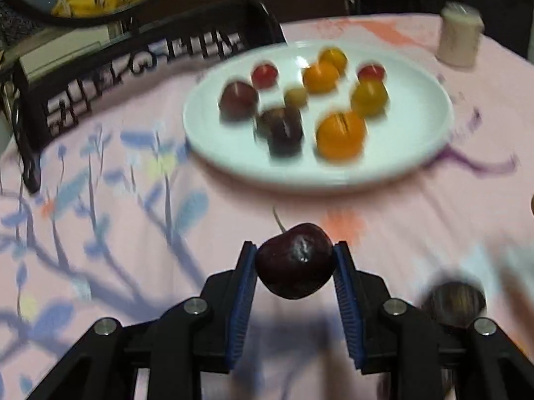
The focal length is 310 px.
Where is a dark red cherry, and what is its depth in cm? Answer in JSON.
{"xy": [294, 266], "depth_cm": 10.6}
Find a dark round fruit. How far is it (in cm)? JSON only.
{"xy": [455, 298], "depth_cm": 13.9}
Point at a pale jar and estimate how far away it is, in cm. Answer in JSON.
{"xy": [460, 36], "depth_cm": 35.4}
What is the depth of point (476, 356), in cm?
5.4
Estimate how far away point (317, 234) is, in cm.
11.6
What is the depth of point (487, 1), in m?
1.198
